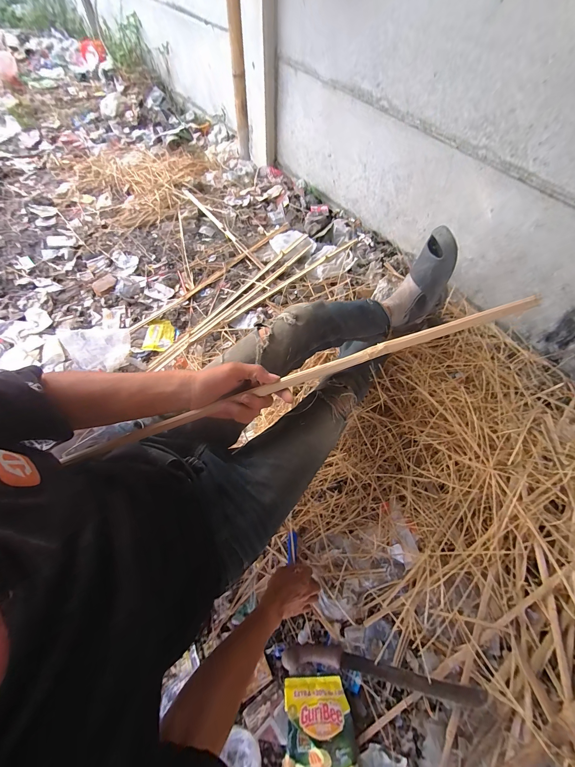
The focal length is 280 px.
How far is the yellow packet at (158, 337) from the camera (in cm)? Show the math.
Opposite edges: (145, 335), (175, 335)
Actual size ≈ 12.0 cm
Size in pixels = 175 − 145 = 30 px
Distance from the camera = focal length × actual size / size in pixels = 280 × 12.0 / 30 = 112.0 cm
